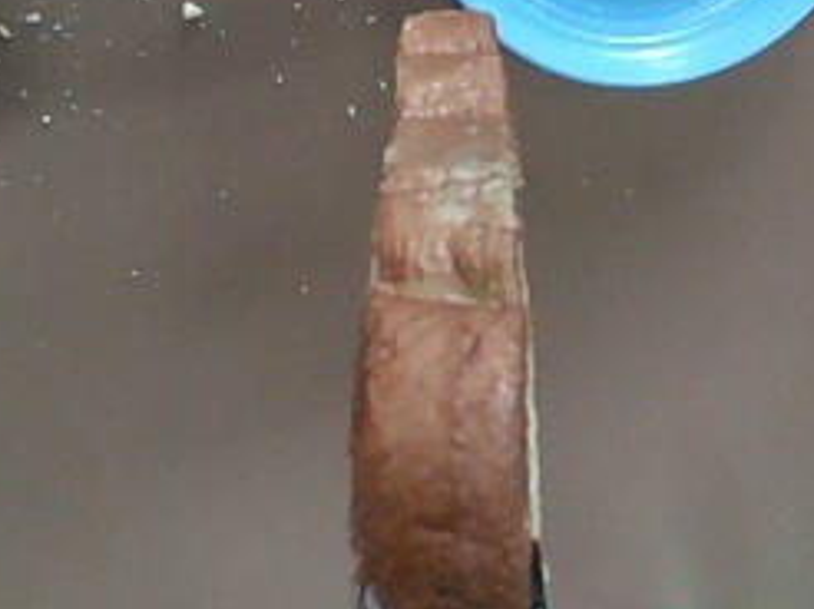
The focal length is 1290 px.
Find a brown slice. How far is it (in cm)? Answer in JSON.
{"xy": [445, 425], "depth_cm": 12.8}
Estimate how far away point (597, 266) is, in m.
0.612
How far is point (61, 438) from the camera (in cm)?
59.1
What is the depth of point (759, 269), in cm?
63.2
